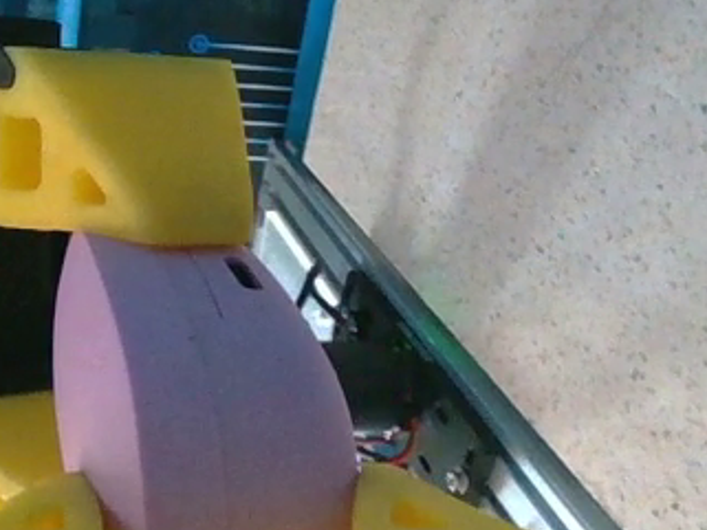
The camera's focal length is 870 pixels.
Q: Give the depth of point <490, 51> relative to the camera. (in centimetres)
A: 51.5
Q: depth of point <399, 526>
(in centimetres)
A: 8.1
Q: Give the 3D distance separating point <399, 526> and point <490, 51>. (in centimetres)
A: 46.5
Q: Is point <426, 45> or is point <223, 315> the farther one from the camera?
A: point <426, 45>
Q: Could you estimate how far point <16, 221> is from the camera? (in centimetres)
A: 11.3
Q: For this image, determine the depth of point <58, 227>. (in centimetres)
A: 10.8
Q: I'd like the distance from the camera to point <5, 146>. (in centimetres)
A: 11.2
